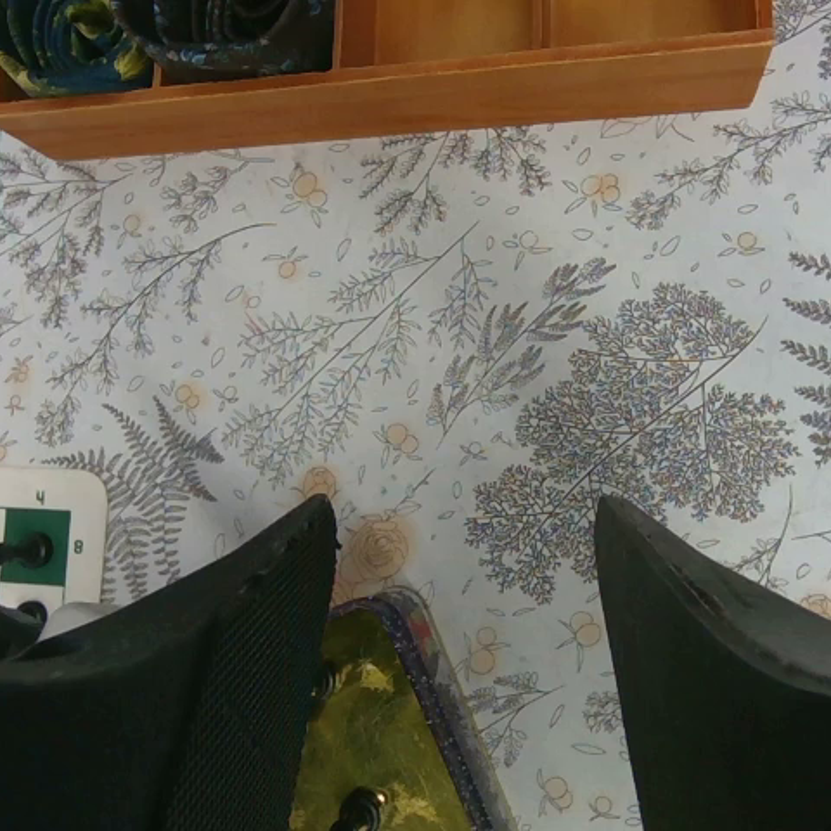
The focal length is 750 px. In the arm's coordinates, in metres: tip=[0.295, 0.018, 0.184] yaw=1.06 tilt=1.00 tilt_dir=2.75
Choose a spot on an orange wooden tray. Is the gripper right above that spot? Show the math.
Orange wooden tray: at (450, 64)
Where the gripper would land: (550, 514)
Gap right in the image ≈ -0.032 m
Gap up in the image ≈ 0.182 m
Image right, in the arm's axes = (cos(yaw), sin(yaw)) = (cos(1.06), sin(1.06)) = (0.489, 0.872)
Image up, in the arm's axes = (-sin(yaw), cos(yaw)) = (-0.872, 0.489)
Move = gap right * image right + gap up * image up = -0.032 * (0.489, 0.872) + 0.182 * (-0.872, 0.489) = (-0.174, 0.061) m
New position = tip + move = (0.295, 0.018) + (-0.174, 0.061) = (0.121, 0.079) m
Distance to move = sqrt((-0.174)^2 + 0.061^2) = 0.184 m
Lined up (within 0.02 m)? 0.184 >= 0.02, so no
